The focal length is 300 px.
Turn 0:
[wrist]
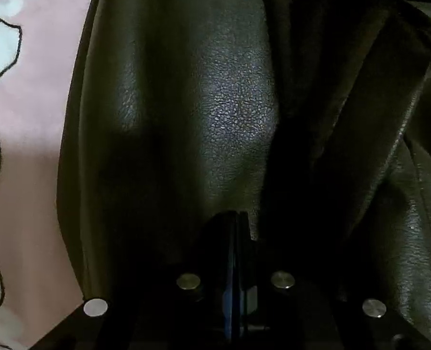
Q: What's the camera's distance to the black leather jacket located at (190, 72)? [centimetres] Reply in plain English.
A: Relative to the camera, the black leather jacket located at (190, 72) sits at a depth of 13.4 centimetres.
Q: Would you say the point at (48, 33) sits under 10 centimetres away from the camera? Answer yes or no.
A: no
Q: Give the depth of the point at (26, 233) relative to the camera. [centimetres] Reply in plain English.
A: In this image, the depth of the point at (26, 233) is roughly 19.6 centimetres.
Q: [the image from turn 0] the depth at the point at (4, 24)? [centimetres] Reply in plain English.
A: The image puts the point at (4, 24) at a depth of 19.0 centimetres.
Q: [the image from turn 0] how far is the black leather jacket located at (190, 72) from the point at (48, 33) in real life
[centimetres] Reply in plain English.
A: The distance separating the point at (48, 33) and the black leather jacket located at (190, 72) is roughly 16.5 centimetres.
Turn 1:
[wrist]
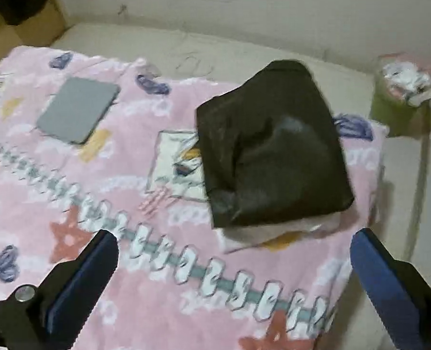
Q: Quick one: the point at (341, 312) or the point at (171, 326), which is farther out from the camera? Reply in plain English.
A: When the point at (171, 326) and the point at (341, 312) are compared by camera distance, the farther is the point at (341, 312).
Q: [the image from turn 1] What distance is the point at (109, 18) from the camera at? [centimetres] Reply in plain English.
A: The distance between the lens and the point at (109, 18) is 206.2 centimetres.
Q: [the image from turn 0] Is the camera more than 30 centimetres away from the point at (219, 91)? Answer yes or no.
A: no
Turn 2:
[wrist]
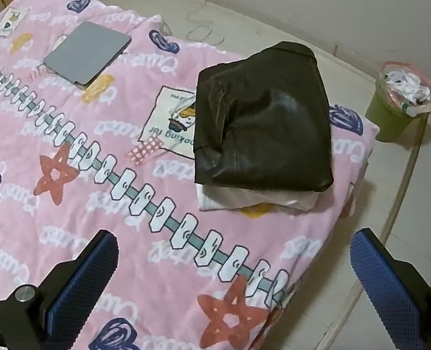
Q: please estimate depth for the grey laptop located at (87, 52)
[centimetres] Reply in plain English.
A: The depth of the grey laptop located at (87, 52) is 88.2 centimetres.
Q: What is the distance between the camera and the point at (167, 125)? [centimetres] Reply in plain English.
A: The distance between the lens and the point at (167, 125) is 74.2 centimetres.
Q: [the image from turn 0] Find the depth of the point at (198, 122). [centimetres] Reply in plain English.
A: In camera coordinates, the point at (198, 122) has a depth of 13.2 centimetres.
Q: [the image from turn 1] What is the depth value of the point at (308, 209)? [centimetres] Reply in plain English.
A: Measured from the camera, the point at (308, 209) is 50.5 centimetres away.
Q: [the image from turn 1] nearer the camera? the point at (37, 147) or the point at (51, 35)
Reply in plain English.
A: Between the point at (37, 147) and the point at (51, 35), the one that comes first in depth is the point at (37, 147).
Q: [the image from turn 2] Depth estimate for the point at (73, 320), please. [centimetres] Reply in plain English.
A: From where the picture was taken, the point at (73, 320) is about 8.7 centimetres away.
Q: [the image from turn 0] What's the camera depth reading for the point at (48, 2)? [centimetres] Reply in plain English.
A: Looking through the camera, the point at (48, 2) is about 20.1 centimetres away.
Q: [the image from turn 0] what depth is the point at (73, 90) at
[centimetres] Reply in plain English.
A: From where the picture was taken, the point at (73, 90) is about 20.2 centimetres away.
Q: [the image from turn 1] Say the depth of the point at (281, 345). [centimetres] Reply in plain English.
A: The estimated depth of the point at (281, 345) from the camera is 49.8 centimetres.
